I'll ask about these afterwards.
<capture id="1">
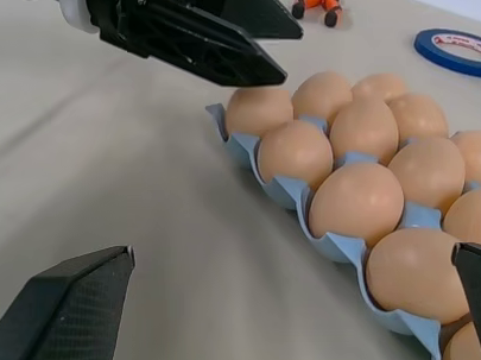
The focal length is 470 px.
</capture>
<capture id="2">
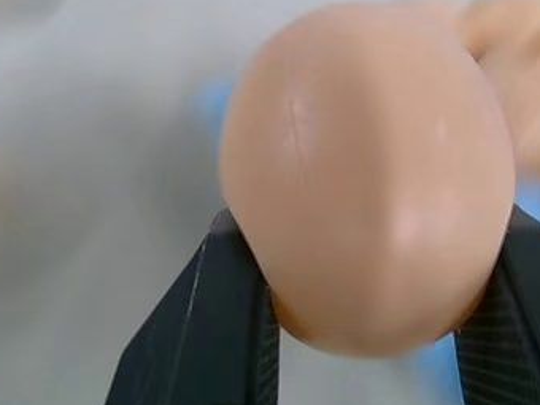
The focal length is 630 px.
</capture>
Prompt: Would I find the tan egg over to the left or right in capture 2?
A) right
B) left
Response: A

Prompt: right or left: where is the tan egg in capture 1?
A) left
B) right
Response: B

